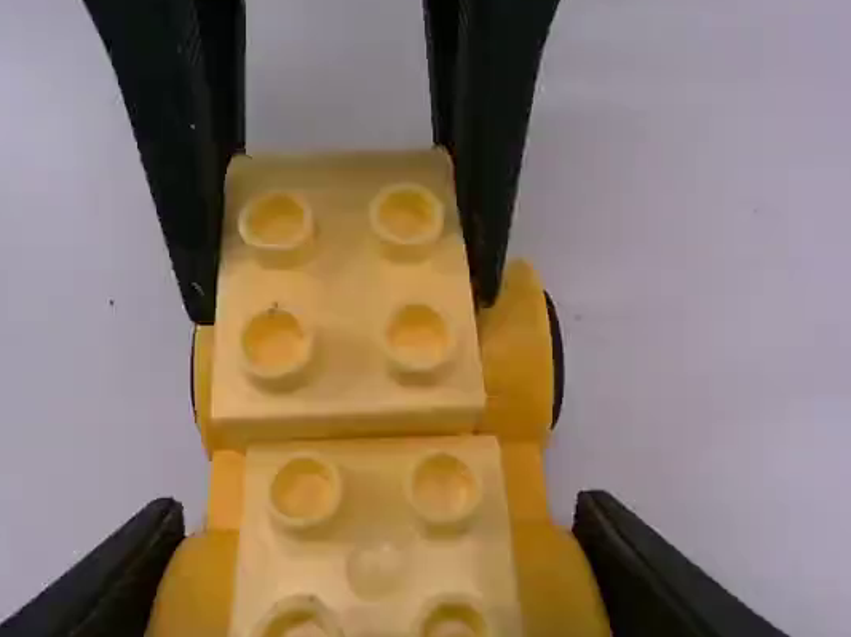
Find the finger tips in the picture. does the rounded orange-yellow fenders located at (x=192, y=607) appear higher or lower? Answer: lower
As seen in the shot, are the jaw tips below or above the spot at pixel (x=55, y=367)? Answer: below
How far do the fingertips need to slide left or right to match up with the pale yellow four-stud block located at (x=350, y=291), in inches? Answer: left by 0.2 in
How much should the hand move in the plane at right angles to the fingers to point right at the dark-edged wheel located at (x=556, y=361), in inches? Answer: right by 1.1 in / up by 0.7 in
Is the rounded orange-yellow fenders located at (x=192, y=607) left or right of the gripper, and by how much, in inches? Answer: left by 0.9 in
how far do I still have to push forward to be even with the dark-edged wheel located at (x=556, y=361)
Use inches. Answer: 0.7 in
